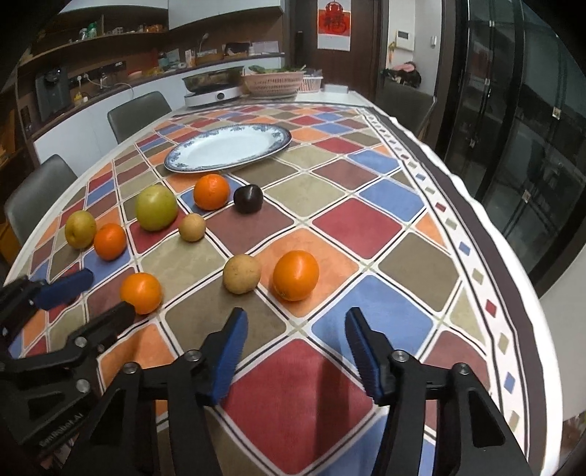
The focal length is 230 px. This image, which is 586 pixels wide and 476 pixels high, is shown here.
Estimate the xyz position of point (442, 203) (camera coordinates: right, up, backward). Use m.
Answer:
(0.188, 0.063, -0.241)

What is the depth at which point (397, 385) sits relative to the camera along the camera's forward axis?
0.211 ft

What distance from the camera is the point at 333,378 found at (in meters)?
0.119

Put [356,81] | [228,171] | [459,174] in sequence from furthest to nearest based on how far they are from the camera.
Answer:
[356,81], [459,174], [228,171]

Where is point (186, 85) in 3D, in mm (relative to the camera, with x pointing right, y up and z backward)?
(-438, 667, -635)

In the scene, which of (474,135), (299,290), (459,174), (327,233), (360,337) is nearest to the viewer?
(360,337)

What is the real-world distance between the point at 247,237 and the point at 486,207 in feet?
4.962

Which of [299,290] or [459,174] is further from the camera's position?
[459,174]

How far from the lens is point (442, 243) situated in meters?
0.195

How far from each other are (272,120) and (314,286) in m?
0.462

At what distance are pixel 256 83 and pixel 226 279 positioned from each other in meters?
0.772

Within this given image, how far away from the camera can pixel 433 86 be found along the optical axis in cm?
120.1

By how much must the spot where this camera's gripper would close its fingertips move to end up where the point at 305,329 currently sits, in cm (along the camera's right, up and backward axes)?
(0.5, -1.3, -1.2)

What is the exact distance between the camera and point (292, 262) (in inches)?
5.75

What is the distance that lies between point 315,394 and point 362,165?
0.289m

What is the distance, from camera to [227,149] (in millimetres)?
334

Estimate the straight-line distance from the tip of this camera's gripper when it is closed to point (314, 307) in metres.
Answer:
0.026

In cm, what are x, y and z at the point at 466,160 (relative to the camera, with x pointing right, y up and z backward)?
(123.4, 67.1, -120.2)

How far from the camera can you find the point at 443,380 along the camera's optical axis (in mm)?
65

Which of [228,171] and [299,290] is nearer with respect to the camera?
[299,290]

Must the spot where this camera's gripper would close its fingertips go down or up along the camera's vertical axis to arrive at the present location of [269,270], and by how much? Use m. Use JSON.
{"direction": "up", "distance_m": 0.023}

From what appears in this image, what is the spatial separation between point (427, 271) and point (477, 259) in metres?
0.076

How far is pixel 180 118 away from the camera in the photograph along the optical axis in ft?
1.968

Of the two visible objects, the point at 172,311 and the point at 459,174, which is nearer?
the point at 172,311

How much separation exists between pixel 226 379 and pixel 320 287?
10.0 cm

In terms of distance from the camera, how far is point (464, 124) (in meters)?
1.124

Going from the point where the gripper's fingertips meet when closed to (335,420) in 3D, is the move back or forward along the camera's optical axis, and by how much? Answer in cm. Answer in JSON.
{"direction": "back", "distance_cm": 2.9}
